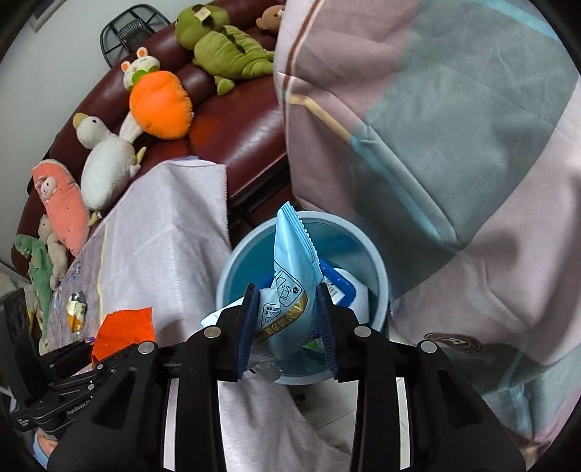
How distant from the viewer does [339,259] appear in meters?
0.398

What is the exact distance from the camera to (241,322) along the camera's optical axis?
0.085 meters

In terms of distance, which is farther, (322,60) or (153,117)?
(153,117)

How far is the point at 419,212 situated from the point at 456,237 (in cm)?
4.1

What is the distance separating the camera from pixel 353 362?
0.211 ft

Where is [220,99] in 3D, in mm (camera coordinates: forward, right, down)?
(689, -244, -496)

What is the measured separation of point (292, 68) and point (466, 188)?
0.828ft

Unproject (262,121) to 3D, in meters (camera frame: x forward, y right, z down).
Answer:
(0.520, -0.063, -0.289)

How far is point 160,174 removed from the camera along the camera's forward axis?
44.0cm

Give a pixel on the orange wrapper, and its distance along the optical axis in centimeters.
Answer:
[123,328], 16.0 centimeters

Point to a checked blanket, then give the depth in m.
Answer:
(453,145), 0.119 m

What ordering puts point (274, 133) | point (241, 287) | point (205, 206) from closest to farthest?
point (241, 287) < point (205, 206) < point (274, 133)

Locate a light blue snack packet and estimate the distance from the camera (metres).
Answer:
(290, 268), 0.114 metres

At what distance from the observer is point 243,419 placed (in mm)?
184

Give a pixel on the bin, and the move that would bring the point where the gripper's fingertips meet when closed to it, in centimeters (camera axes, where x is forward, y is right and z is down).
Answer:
[380, 268], offset (11.6, 10.8, 0.4)

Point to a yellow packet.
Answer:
(76,310)

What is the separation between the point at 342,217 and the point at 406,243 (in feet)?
0.525

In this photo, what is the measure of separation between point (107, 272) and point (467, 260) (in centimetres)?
58.5

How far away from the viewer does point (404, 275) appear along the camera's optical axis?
0.259 meters

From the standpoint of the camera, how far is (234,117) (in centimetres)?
58.2

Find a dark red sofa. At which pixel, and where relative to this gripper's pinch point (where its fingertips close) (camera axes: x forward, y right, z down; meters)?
[232, 134], offset (0.415, -0.147, -0.304)

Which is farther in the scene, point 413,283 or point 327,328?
point 413,283

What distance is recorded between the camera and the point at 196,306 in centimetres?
26.6
